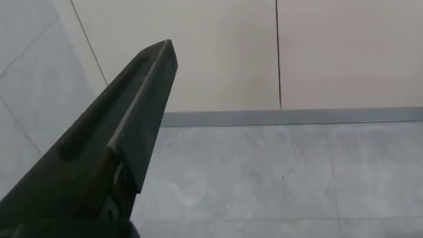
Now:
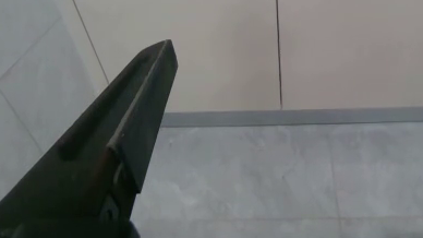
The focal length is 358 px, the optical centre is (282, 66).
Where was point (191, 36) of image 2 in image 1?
[190, 36]
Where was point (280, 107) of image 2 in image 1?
[280, 107]
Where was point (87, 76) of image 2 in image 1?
[86, 78]
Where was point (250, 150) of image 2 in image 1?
[249, 150]
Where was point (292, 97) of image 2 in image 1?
[292, 97]
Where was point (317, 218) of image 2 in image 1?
[317, 219]
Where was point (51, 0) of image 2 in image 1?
[49, 0]
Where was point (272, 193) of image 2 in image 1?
[271, 194]
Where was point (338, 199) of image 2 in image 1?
[338, 199]
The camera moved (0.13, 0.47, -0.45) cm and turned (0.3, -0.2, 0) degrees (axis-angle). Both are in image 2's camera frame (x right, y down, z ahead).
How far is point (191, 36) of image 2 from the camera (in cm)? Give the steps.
In image 1: (190, 36)
Lens distortion: small
With the camera's turn undone = (190, 36) rotated by (-0.3, 0.2, 0) degrees = (191, 38)
Disparity in y = 38 - 36 = 2 px, too small to triangulate
Depth: about 78.4 cm
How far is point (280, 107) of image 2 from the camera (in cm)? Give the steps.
In image 1: (280, 107)
Lens distortion: small
With the camera's turn undone = (280, 107) rotated by (-0.3, 0.2, 0) degrees = (281, 109)
Disparity in y = 109 - 107 = 2 px, too small to triangulate
Depth: about 92.6 cm
